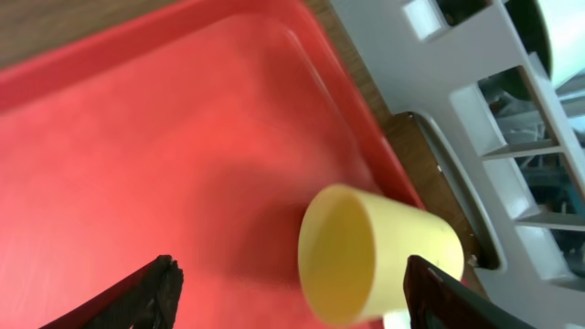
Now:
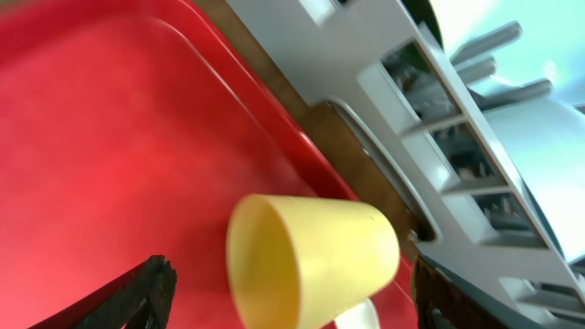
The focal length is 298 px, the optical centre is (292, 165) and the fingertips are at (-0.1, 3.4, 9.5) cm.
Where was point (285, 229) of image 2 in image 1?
[368, 220]
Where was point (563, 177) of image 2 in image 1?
out of view
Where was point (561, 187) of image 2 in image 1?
out of view
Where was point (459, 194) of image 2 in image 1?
[536, 226]
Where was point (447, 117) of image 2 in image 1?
[538, 146]
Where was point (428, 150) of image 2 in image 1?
[509, 176]
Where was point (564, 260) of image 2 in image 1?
out of view
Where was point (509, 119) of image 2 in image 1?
out of view
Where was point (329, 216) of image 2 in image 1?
[404, 218]
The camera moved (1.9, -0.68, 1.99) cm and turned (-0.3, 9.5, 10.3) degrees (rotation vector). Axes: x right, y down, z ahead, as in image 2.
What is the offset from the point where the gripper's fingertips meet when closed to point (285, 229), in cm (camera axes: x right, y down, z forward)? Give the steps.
Same point in image 1: (368, 220)
Lens distortion: small
With the camera's turn undone = (368, 220) rotated by (0.3, -9.5, -10.3) degrees = (325, 207)
Parallax in x = 325 - 285 = 40 px
Pixels from centre = 325 - 292 = 33 px
Depth = (focal length · move right - pixels from centre · move ahead) / parallax = (298 · 1.9 - 33 · 1.99) / 40 = (566.2 - 65.67) / 40 = 500.53 / 40 = 12.5 cm
Right of the camera = (x - centre x) · depth / focal length = (285 - 292) · 12.5 / 298 = -0.3 cm
Down from the camera = (y - centre y) · depth / focal length = (229 - 165) · 12.5 / 298 = 2.7 cm
From the fingertips = (right, down, depth) - fingertips = (-0.3, 2.7, 12.5) - (-0.1, 3.4, 9.5) = (-0.2, -0.7, 3.0) cm
Would the fingertips close on that exact spot? no
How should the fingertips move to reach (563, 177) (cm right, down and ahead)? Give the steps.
Same point in image 1: out of view, so can't triangulate
Depth by eye ≈ 16.5 cm
Right of the camera ≈ 15.2 cm
Down from the camera ≈ 0.7 cm
From the fingertips = (right, down, depth) - fingertips = (15.2, 0.7, 16.5) - (-0.1, 3.4, 9.5) = (15.3, -2.7, 7.0) cm
Would the fingertips close on that exact spot? no
